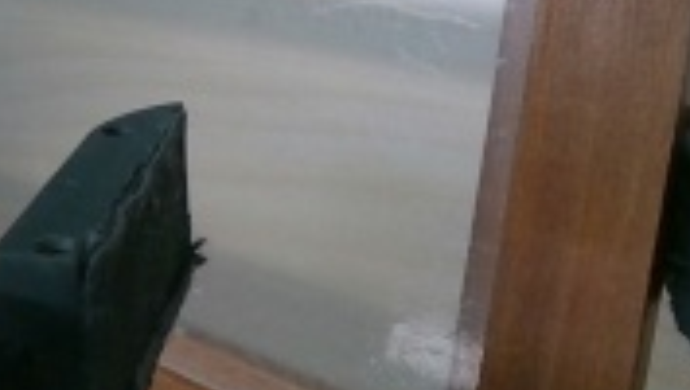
### Which is the more distant of the surface at (118, 286) and the surface at (364, 142)?
surface at (364, 142)

### Please report the distance between the lens and the surface at (539, 122). [millimeters] No need to be exact.
90

### Tell me if the surface at (126, 239) is beyond 200 mm from the camera.
no

### Give me the range from the camera to the surface at (118, 274). [millimeters] No need to be exact.
77

### How far is the surface at (118, 286) from the surface at (539, 122)? [millimeters] No need to be exact.
46

### The surface at (582, 150) — depth? [millimeters] No need to be exact.
88

